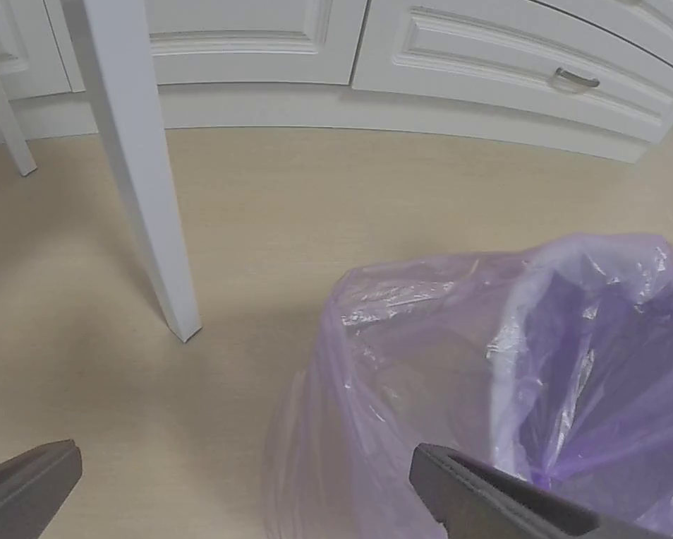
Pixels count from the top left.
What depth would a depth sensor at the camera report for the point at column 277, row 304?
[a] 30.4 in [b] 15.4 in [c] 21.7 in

b

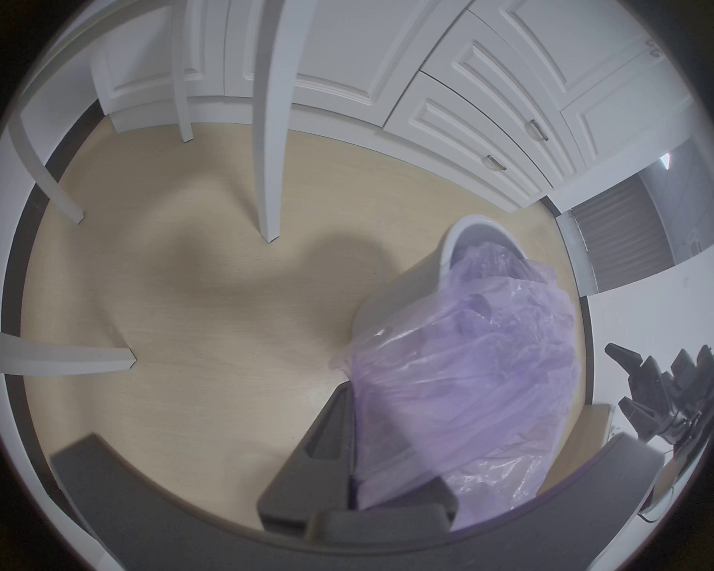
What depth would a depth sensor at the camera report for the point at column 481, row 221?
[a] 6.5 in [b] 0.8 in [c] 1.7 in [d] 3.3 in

a

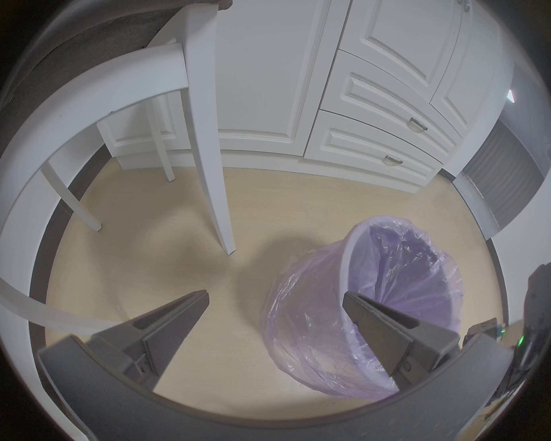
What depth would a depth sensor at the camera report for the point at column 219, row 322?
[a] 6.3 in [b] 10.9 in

b

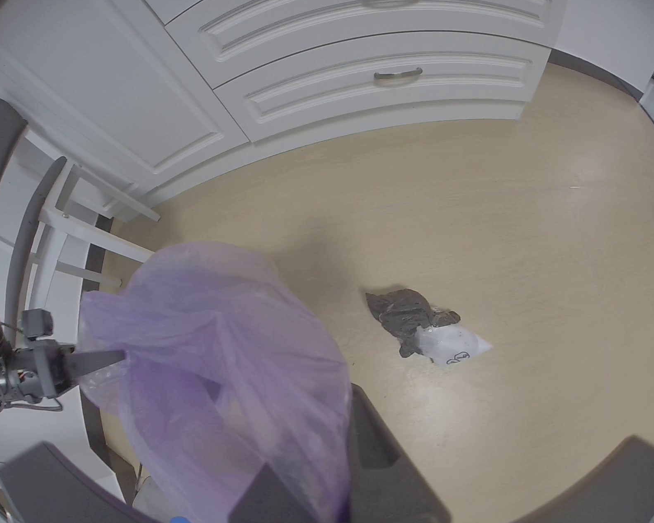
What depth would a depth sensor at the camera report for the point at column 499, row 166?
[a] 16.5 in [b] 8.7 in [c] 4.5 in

a

